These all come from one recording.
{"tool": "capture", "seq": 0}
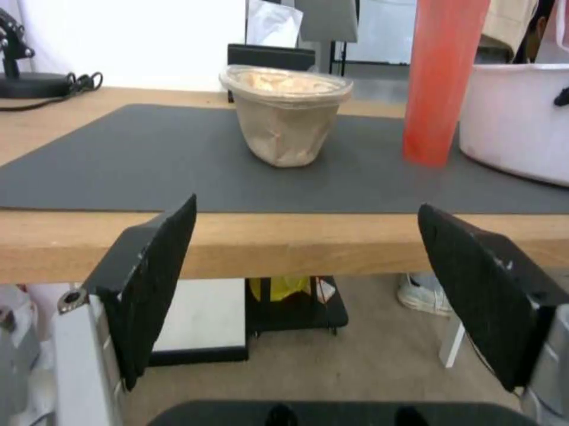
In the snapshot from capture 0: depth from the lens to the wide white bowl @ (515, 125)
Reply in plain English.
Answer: Close to 32.5 cm.
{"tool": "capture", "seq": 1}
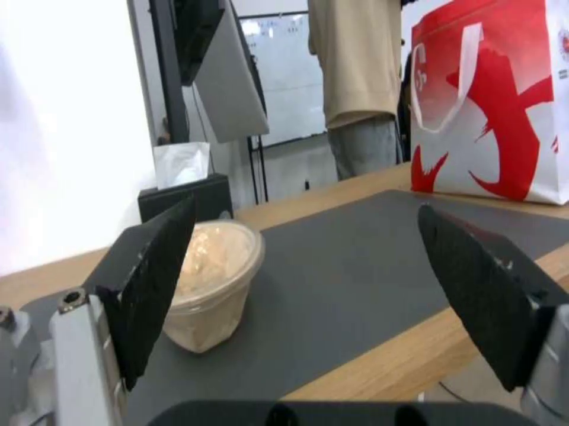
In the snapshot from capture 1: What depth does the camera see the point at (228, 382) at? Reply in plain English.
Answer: Estimated at 25.4 cm.
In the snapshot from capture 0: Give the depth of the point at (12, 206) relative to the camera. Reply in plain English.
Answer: I'd estimate 21.5 cm.
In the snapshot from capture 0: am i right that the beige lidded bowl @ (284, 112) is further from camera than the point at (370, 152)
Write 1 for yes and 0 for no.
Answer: 0
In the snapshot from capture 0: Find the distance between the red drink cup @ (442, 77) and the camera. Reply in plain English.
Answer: 31.5 cm or so.
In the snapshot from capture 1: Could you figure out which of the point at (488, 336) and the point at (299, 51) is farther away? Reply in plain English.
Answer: The point at (299, 51) is more distant.
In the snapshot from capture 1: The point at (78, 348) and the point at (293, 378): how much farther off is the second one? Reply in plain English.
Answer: The point at (293, 378) sits 18.4 cm further back.
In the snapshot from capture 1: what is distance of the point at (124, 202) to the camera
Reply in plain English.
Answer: Depth: 72.4 cm.
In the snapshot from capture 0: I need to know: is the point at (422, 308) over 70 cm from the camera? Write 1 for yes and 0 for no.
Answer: 1
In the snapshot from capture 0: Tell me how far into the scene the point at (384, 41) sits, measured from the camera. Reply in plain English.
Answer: It's 257.4 cm away.
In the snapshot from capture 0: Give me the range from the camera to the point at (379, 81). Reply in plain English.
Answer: Its depth is about 278.5 cm.
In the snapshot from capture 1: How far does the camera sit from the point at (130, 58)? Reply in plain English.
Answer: Roughly 69.6 cm.
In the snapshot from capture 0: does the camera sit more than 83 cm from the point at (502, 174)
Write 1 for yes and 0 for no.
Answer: 0
